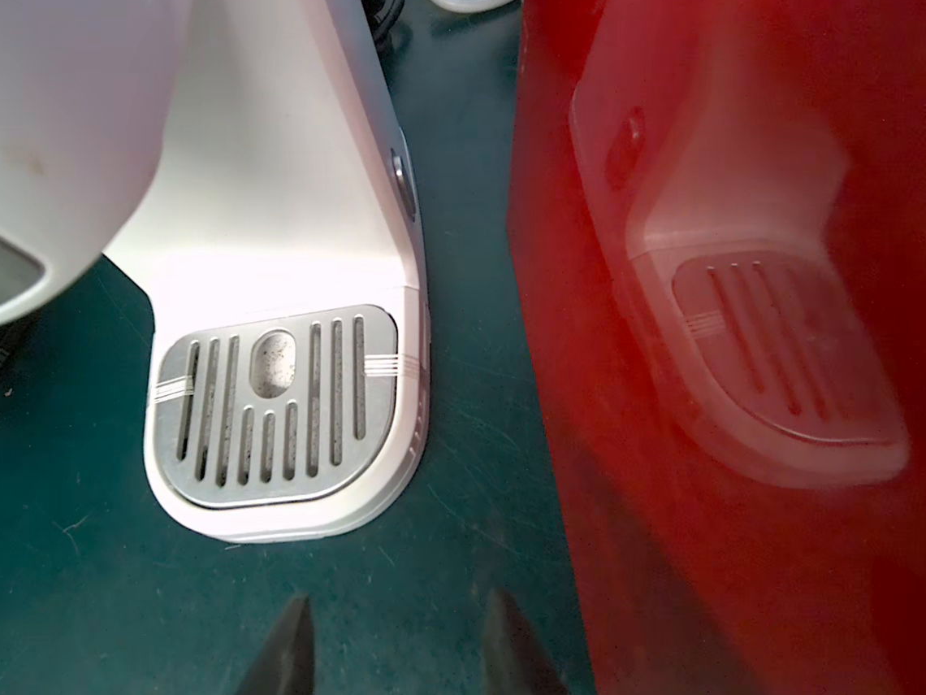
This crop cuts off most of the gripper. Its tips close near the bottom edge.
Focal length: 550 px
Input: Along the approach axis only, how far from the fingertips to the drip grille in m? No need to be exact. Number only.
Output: 0.12
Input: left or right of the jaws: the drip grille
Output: left
